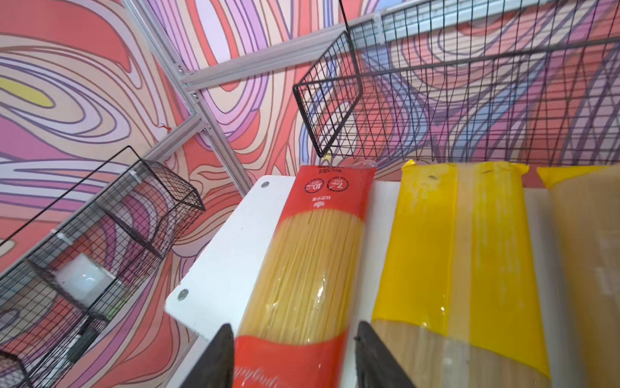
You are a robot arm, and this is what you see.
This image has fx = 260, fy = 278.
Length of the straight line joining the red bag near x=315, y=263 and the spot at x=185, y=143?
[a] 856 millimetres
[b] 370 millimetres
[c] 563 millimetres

[c] 563 millimetres

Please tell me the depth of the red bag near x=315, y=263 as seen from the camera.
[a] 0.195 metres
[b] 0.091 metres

[a] 0.195 metres

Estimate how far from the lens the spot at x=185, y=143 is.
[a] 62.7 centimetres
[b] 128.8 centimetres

[a] 62.7 centimetres

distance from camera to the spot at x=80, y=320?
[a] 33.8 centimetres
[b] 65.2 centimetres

[a] 33.8 centimetres

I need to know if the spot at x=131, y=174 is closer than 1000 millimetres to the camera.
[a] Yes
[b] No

[a] Yes

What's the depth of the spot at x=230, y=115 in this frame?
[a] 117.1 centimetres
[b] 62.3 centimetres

[b] 62.3 centimetres

